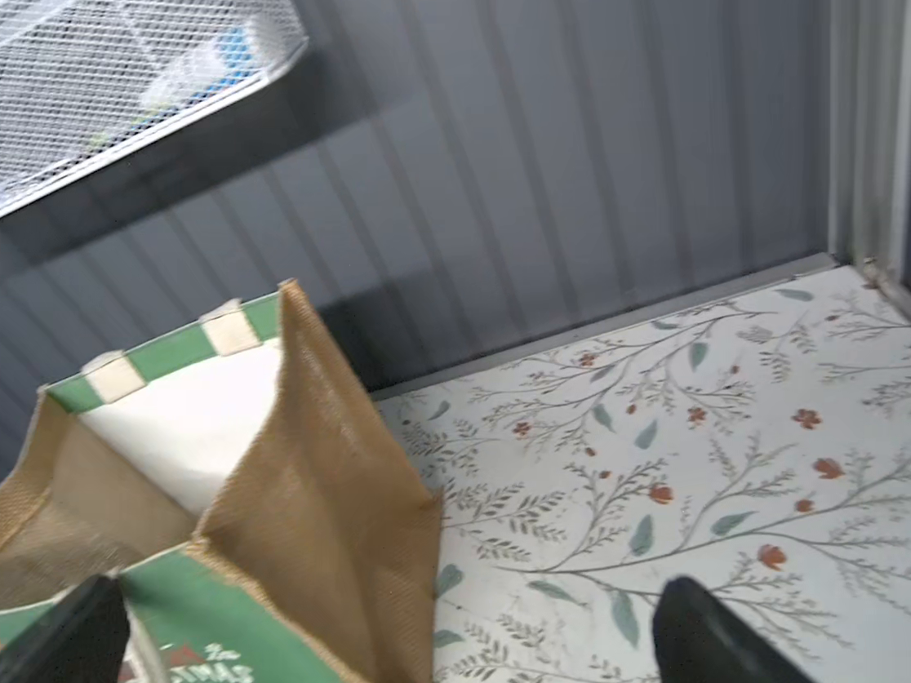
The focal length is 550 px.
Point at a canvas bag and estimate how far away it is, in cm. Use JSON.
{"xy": [264, 598], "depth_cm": 26.2}
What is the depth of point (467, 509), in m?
0.470
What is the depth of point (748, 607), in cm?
33.7
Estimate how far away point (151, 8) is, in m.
0.340
